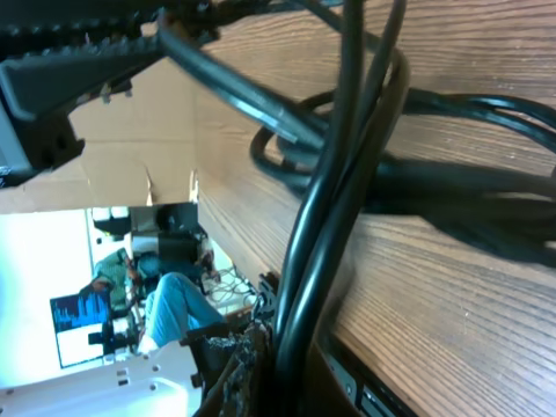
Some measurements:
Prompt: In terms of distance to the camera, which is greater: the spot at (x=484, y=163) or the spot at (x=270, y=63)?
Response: the spot at (x=270, y=63)

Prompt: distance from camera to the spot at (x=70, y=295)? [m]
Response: roughly 2.592m

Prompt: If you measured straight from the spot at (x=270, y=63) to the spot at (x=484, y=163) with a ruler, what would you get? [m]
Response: roughly 0.350m

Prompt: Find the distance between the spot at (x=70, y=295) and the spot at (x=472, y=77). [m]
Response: roughly 2.885m

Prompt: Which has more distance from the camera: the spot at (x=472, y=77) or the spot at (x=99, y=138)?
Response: the spot at (x=99, y=138)

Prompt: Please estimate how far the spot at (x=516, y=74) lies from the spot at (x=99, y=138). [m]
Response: roughly 0.795m

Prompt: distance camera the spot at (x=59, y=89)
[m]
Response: roughly 0.135m

